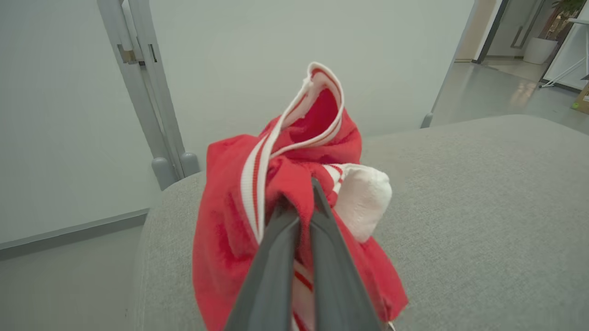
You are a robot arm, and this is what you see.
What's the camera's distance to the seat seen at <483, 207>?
29.8cm.

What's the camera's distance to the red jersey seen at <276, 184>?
9.4cm.

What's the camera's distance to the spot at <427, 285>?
21.4cm.

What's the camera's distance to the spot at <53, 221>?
55.0cm.

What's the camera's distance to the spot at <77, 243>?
62.0cm.

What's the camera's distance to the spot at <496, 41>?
309.3cm.

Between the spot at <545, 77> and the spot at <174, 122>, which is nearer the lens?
The spot at <174, 122>.

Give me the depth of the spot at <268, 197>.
9.2cm.

